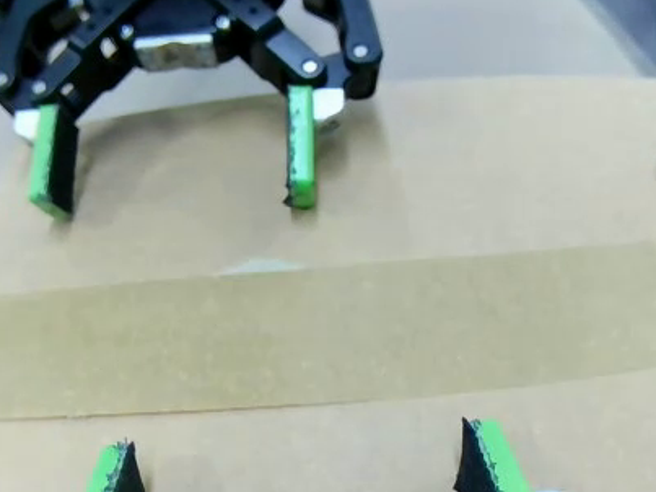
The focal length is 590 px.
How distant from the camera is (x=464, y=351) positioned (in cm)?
17.7

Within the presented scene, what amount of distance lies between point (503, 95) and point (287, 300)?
0.474ft

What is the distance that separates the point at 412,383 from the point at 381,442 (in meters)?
0.021

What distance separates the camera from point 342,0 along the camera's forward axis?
0.716 ft

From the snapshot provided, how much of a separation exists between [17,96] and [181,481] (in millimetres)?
160

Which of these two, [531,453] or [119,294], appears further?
[119,294]

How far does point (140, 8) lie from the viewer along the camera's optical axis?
0.215 m

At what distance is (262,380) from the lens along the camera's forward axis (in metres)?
0.173

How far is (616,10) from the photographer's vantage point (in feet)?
7.431

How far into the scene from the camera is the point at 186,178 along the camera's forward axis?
23.1 cm

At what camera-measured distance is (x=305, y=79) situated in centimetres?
20.6

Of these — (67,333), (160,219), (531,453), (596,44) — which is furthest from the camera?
(596,44)

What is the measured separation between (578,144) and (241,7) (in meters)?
0.147

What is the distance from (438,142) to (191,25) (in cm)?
10.8

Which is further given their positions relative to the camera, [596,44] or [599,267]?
[596,44]

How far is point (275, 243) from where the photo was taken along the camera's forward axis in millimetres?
207

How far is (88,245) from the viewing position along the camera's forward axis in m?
0.210

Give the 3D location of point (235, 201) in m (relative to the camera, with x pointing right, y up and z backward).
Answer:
(-0.035, 0.017, -0.221)

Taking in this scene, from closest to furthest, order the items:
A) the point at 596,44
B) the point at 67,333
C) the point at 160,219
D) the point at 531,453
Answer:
the point at 531,453 < the point at 67,333 < the point at 160,219 < the point at 596,44

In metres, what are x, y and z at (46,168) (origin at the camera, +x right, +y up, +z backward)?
(-0.101, 0.030, -0.199)

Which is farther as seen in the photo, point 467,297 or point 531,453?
point 467,297

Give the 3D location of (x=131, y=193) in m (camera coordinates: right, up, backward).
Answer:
(-0.078, 0.022, -0.227)

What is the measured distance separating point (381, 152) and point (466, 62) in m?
0.268
